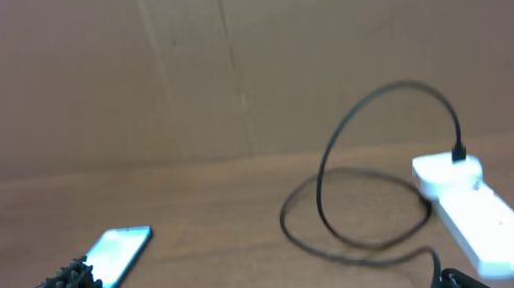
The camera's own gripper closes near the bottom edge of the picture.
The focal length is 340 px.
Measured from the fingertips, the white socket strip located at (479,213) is 0.328m away.
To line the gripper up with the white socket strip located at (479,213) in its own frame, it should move 0.210m right and 0.122m down.
